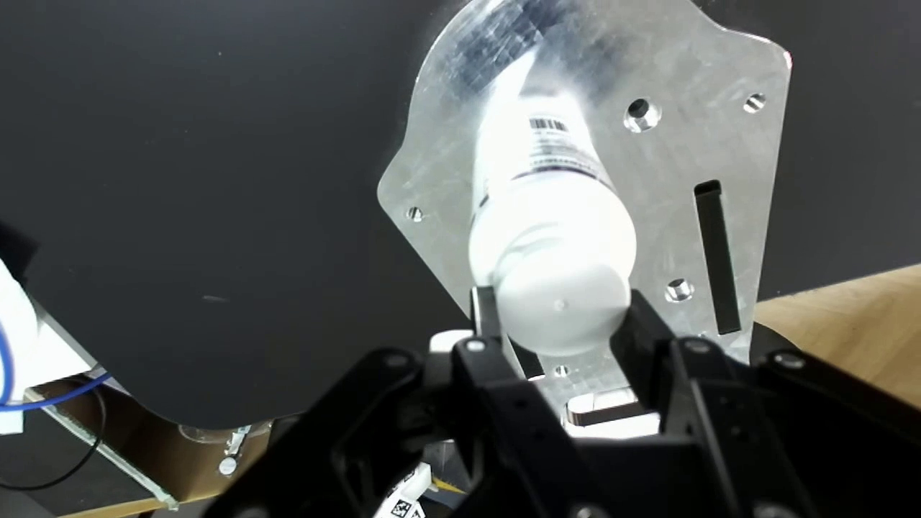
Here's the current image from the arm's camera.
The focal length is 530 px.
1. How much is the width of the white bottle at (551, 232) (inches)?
2.0 in.
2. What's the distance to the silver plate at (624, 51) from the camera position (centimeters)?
21.9 cm.
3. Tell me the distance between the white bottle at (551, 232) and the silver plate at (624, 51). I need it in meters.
0.110 m.
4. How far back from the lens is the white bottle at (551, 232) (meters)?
0.155 m.
